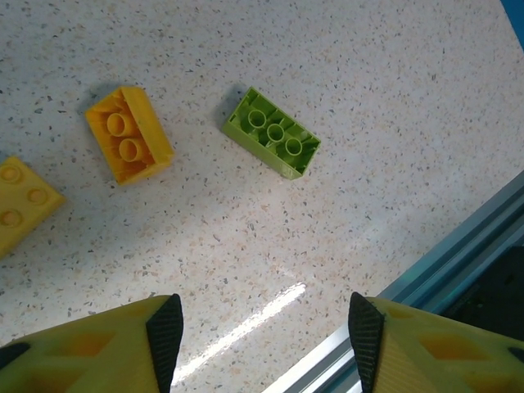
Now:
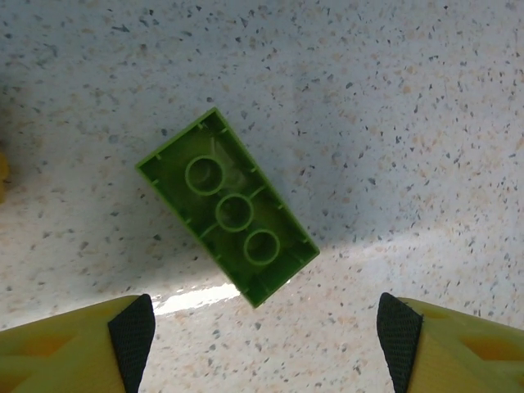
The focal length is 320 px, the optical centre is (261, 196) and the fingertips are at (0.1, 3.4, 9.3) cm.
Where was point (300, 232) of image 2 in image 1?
[308, 134]
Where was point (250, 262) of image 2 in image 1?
[288, 153]
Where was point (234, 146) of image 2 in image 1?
[265, 103]
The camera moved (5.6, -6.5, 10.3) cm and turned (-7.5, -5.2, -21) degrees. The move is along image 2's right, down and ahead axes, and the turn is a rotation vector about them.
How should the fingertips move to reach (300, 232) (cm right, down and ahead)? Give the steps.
Same point in image 1: (308, 134)
Lens distortion: small
With the camera's turn undone = (308, 134) rotated by (7.5, 5.2, 21) degrees = (368, 116)
Disparity in y = 116 - 232 = -116 px
Pixels from centre = 116 - 196 = -80 px
Depth = (focal length * move down - pixels from centre * move ahead) / disparity = (320 * (-6.5) - (-80) * 10.3) / (-116) = (-2080 - (-824)) / (-116) = -1256 / (-116) = 10.8 cm
Right of the camera = (x - centre x) * depth / focal length = (300 - 261) * 10.8 / 320 = 1.3 cm
Down from the camera = (y - centre y) * depth / focal length = (232 - 196) * 10.8 / 320 = 1.2 cm
Offset = (right, down, depth) - fingertips = (1.3, 1.2, 10.8) - (0.1, 3.4, 9.3) = (1.2, -2.2, 1.5) cm
Would the fingertips close on that exact spot? no
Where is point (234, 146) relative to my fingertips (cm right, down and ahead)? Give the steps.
Same point in image 1: (265, 103)
Lens distortion: small
With the camera's turn undone = (265, 103) rotated by (7.5, 5.2, 21) degrees = (337, 69)
Disparity in x = 337 - 234 = 103 px
Pixels from centre = 337 - 261 = 76 px
Depth = (focal length * move right - pixels from centre * move ahead) / disparity = (320 * 5.6 - 76 * 10.3) / 103 = (1792 - 782.8) / 103 = 1009.2 / 103 = 9.8 cm
Right of the camera = (x - centre x) * depth / focal length = (234 - 261) * 9.8 / 320 = -0.8 cm
Down from the camera = (y - centre y) * depth / focal length = (146 - 196) * 9.8 / 320 = -1.5 cm
Offset = (right, down, depth) - fingertips = (-0.8, -1.5, 9.8) - (0.1, 3.4, 9.3) = (-0.9, -4.9, 0.5) cm
Would the fingertips close on that exact spot? no
